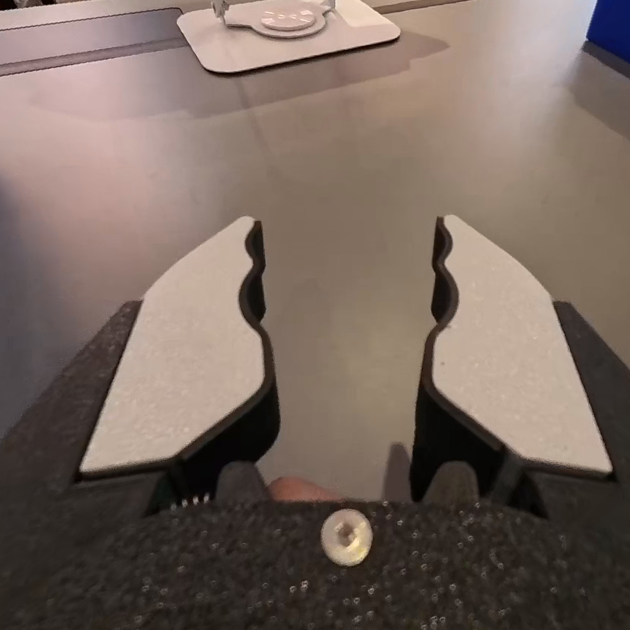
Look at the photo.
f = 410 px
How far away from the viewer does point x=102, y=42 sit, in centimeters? The camera is 42.7 cm from point x=102, y=42.
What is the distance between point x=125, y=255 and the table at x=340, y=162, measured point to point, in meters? Around 0.162 m.
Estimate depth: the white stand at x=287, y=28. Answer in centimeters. Maybe 41.2 cm.
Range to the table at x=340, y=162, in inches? Close to 11.9 in.
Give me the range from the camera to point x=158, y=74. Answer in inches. Point x=158, y=74 sits about 15.2 in away.
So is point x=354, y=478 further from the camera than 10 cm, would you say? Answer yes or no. yes
